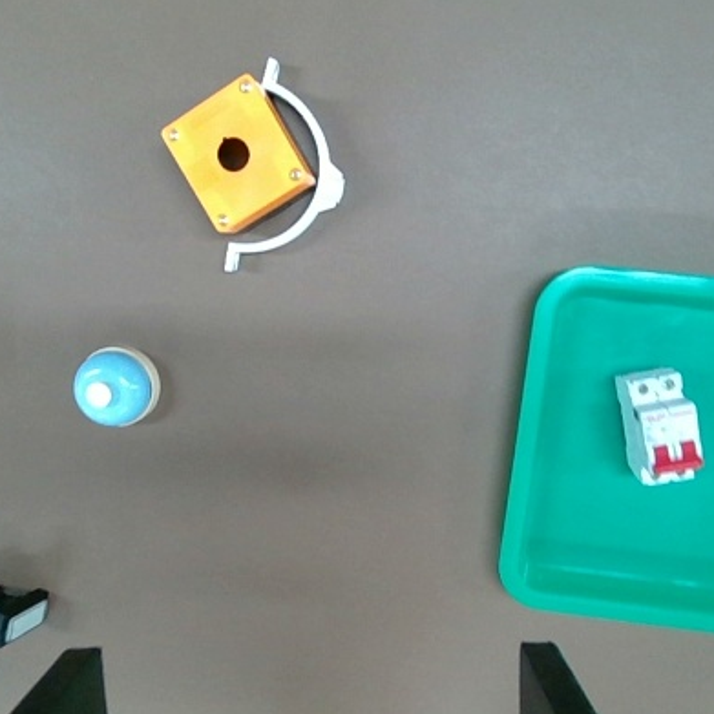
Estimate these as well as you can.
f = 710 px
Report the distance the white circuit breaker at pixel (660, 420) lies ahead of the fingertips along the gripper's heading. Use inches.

12.1 inches ahead.

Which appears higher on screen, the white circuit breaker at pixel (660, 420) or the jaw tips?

In the camera image, the white circuit breaker at pixel (660, 420) appears higher than the jaw tips.

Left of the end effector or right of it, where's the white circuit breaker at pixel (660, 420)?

Easy: right.

